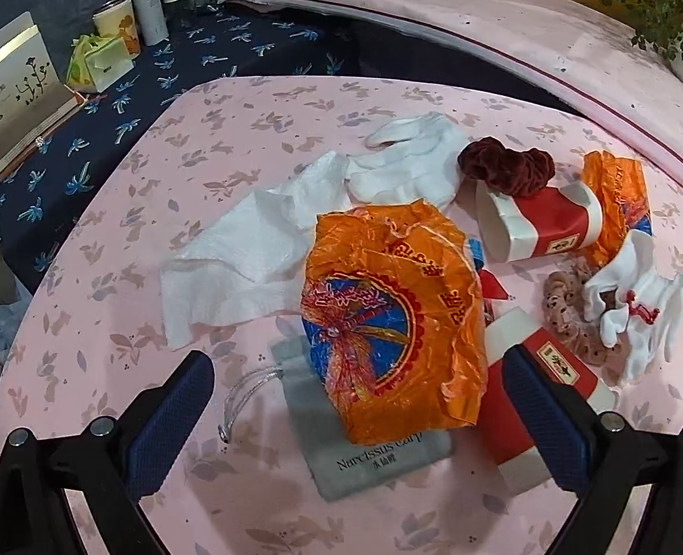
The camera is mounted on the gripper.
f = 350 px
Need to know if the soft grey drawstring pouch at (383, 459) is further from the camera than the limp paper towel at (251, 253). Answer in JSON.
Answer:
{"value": false}
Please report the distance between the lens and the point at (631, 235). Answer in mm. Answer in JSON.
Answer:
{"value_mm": 186}
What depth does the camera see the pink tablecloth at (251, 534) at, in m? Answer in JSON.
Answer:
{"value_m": 0.152}
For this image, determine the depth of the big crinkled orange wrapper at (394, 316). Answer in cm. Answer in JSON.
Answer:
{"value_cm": 17.2}
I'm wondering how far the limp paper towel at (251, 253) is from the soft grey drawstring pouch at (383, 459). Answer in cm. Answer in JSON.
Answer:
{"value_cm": 15.4}
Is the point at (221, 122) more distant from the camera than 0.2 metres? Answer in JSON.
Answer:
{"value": true}
